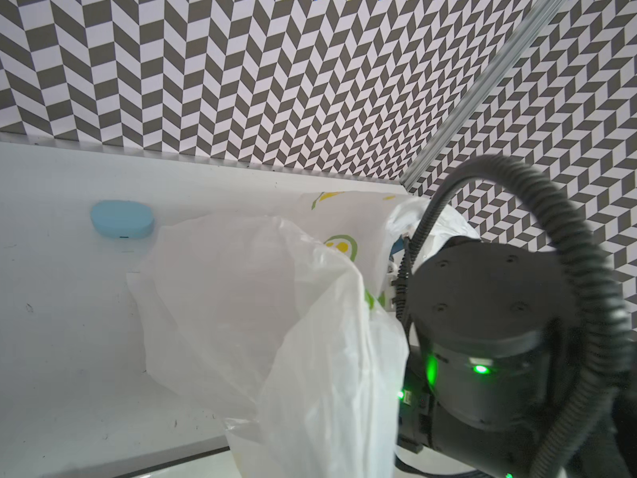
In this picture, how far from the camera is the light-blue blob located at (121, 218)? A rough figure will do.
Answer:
33 cm
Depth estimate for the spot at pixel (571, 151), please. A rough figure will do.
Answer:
52 cm
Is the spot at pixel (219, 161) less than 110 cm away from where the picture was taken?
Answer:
yes
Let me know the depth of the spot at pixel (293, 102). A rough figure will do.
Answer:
49 cm
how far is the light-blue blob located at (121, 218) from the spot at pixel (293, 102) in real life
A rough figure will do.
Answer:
32 cm
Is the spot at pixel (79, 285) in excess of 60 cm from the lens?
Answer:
no
